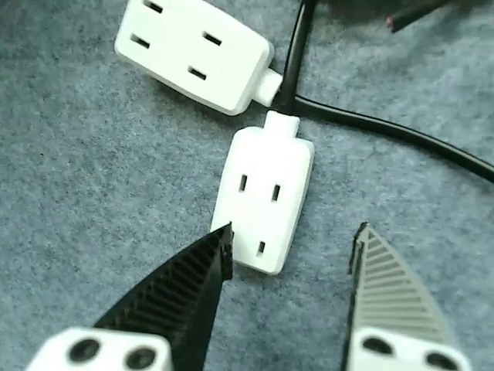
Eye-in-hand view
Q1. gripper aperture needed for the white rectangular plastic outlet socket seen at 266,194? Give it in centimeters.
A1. approximately 3.3 cm

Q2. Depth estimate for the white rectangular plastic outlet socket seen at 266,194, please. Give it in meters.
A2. approximately 0.131 m

